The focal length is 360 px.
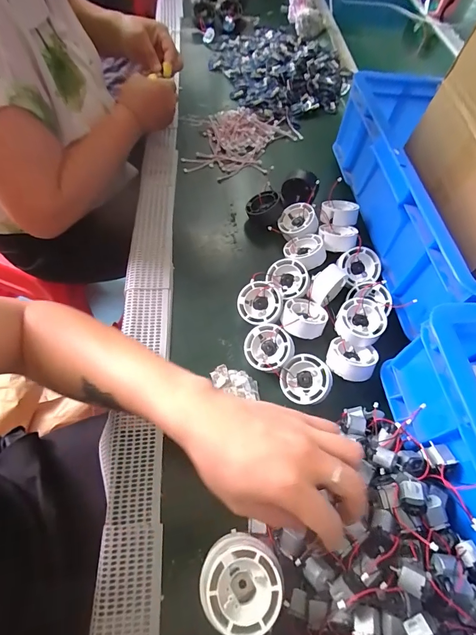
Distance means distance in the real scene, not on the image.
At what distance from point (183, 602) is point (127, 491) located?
0.787 feet

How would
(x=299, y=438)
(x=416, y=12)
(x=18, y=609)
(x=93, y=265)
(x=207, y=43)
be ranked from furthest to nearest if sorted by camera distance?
(x=416, y=12) → (x=207, y=43) → (x=93, y=265) → (x=18, y=609) → (x=299, y=438)

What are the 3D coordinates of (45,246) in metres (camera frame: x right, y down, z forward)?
(-0.334, -0.124, 0.625)

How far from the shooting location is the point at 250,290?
455mm

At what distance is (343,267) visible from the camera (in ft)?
1.549

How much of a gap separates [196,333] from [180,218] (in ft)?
0.700

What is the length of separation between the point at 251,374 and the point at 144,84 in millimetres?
489

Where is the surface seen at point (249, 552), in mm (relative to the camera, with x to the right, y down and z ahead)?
(9, 178, 272)

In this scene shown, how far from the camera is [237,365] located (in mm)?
435

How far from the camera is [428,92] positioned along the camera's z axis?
1.779 ft

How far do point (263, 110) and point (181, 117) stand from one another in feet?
0.518

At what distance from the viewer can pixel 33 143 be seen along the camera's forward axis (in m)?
0.447

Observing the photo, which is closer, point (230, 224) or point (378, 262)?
point (378, 262)

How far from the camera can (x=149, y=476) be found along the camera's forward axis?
373mm

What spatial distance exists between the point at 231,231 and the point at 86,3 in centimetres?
57.0

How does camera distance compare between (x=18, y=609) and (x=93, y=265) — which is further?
(x=93, y=265)

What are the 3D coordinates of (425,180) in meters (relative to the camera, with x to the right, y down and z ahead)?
(0.280, -0.206, 0.537)

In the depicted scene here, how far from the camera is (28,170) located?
45.6cm

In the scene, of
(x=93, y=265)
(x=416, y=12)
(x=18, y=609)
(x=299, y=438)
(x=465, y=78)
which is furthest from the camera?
(x=416, y=12)

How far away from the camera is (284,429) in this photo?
260 mm

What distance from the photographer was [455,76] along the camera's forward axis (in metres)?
0.477

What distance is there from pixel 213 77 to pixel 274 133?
0.820ft

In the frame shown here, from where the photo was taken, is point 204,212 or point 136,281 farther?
point 204,212
